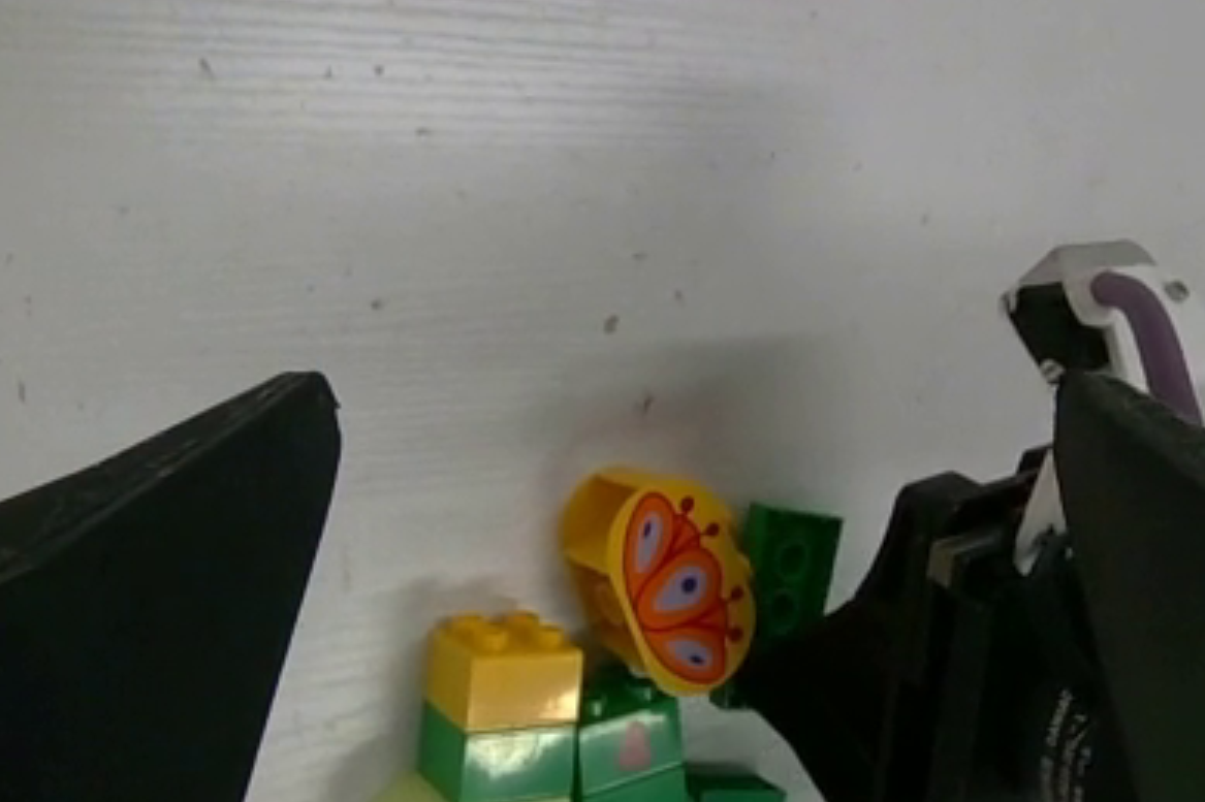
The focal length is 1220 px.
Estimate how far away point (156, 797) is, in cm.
10.6
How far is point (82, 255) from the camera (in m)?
0.285
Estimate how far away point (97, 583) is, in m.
0.097
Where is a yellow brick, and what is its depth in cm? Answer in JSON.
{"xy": [500, 670], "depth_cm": 31.0}
